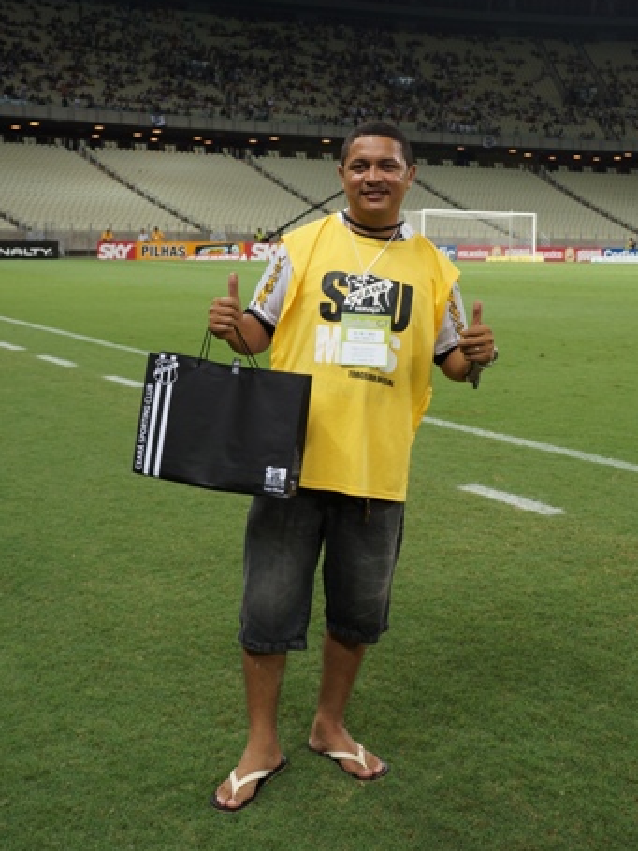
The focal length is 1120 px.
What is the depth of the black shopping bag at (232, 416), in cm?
266.4
